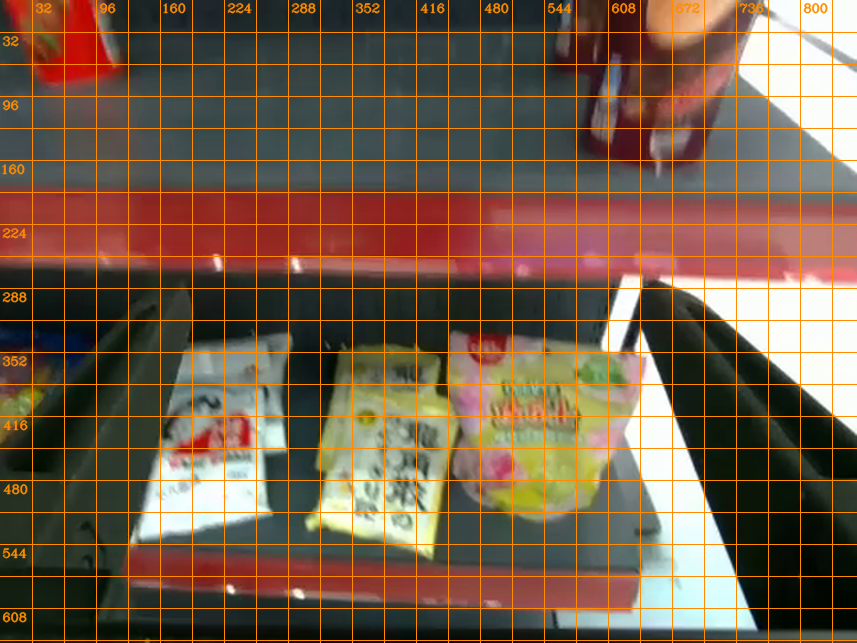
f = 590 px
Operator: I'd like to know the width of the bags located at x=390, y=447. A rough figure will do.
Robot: Approx. 122 mm.
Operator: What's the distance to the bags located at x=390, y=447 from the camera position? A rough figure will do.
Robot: Approx. 667 mm.
